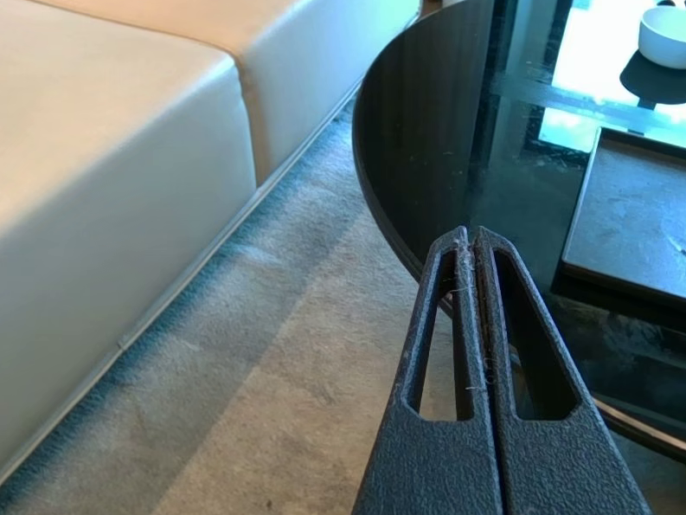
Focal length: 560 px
Which has the larger depth value, the spot at pixel <528, 233> or the spot at pixel <224, 476>?
a. the spot at pixel <224, 476>
b. the spot at pixel <528, 233>
a
quick q: the spot at pixel <34, 405> under 12 in from the cam?
a. Yes
b. No
b
Range to the spot at pixel <221, 262>?
a. 21.9 in
b. 46.1 in
c. 31.8 in
b
Tell me which of the spot at pixel <323, 264> and the spot at pixel <135, 22> sits nearer to the lens.
a. the spot at pixel <135, 22>
b. the spot at pixel <323, 264>
a
